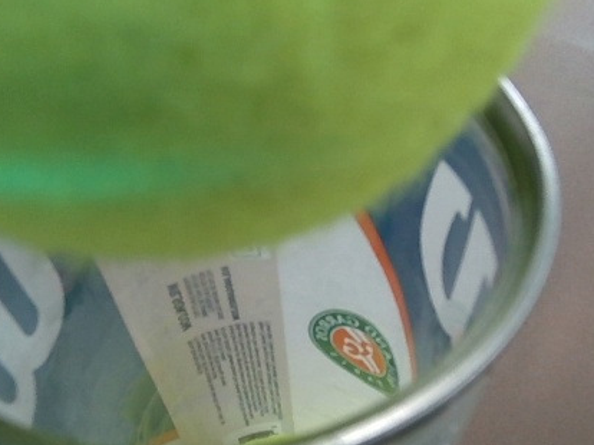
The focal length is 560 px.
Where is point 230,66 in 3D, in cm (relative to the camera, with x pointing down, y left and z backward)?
(-2.5, 1.1, -9.1)

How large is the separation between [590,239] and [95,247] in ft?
0.932

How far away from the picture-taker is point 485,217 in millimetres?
132

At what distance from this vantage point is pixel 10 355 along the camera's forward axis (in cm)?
15.7

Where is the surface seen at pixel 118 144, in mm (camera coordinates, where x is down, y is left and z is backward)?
(-12, 29, -90)

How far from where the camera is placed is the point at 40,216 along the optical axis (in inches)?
3.51

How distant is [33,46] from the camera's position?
0.081m

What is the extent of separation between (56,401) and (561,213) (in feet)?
0.905

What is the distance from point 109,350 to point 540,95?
1.085ft

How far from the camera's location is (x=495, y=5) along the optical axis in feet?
0.347

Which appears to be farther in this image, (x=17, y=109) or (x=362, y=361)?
(x=362, y=361)

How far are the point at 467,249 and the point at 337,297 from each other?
0.051 meters

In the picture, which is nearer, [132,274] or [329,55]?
[329,55]

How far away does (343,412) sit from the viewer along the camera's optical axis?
0.612ft

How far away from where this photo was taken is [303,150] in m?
0.099

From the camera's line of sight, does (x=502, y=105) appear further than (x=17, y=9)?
Yes

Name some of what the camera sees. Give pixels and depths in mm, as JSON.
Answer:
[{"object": "ball", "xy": [200, 61], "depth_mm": 89}]

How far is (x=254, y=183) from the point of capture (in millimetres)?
98
